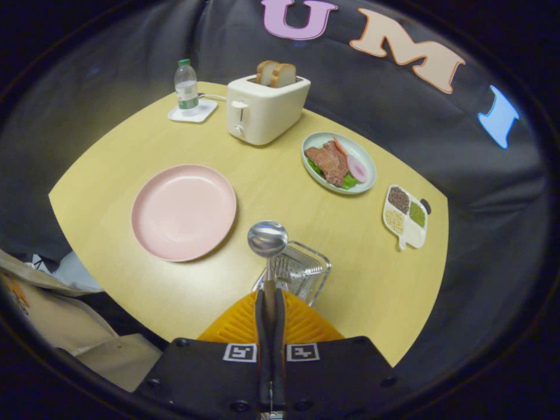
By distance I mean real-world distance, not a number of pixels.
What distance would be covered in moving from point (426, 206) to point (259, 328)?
60.1cm

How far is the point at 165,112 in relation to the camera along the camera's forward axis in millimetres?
486

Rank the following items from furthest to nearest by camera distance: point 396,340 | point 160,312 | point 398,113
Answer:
point 398,113 → point 396,340 → point 160,312

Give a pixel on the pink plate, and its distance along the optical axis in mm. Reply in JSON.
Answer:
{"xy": [184, 211], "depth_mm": 343}

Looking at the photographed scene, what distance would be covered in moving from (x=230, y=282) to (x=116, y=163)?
47.8 centimetres

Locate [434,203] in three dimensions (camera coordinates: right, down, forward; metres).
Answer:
(0.515, -0.033, 0.482)

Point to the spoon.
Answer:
(268, 239)

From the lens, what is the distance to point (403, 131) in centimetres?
49.7

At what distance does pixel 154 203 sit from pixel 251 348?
14.90 inches

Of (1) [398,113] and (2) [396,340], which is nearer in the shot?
(2) [396,340]

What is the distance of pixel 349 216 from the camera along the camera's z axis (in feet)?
1.322

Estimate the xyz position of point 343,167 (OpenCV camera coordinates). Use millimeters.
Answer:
(149, -116, 423)

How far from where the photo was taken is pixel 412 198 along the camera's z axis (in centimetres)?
44.4

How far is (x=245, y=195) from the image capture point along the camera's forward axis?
389 mm

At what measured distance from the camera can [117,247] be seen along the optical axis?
0.284 meters

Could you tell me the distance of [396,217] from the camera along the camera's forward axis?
40.5 cm

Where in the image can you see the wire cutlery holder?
[297, 271]

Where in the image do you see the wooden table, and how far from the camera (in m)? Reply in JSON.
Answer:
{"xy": [361, 291], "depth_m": 0.330}

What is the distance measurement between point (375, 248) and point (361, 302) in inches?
5.47

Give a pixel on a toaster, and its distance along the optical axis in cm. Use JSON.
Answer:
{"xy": [262, 111], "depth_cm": 34.0}

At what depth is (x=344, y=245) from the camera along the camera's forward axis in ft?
1.215

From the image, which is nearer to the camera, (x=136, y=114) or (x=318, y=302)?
(x=318, y=302)

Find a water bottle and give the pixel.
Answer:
[186,87]
